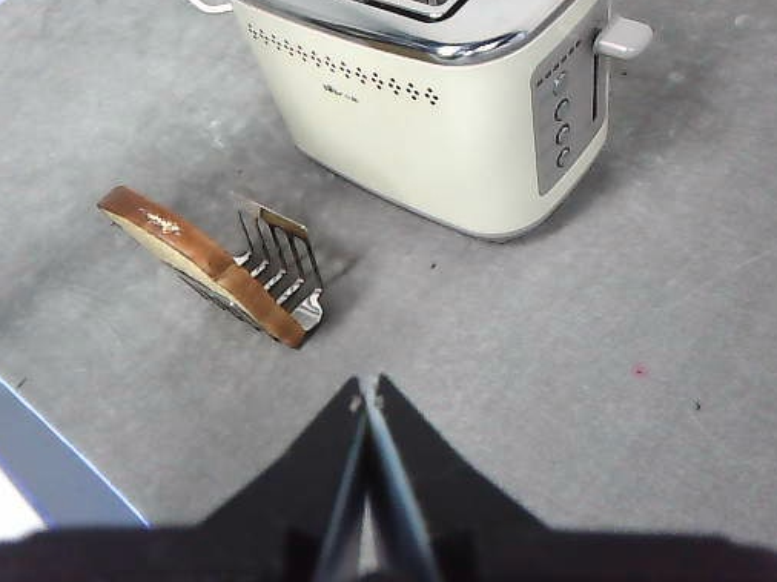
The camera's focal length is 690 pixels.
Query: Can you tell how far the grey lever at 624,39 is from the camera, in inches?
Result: about 15.8 inches
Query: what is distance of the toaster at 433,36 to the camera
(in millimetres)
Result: about 370 millimetres
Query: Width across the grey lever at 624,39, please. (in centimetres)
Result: about 2.7 centimetres
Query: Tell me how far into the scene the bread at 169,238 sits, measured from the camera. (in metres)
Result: about 0.375 metres
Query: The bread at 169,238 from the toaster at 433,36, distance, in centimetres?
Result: about 17.9 centimetres
